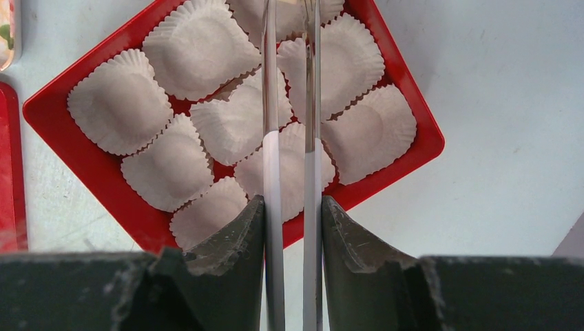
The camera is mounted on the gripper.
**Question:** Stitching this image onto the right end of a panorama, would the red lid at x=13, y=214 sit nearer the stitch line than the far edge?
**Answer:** yes

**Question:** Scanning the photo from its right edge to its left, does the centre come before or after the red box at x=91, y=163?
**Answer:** before

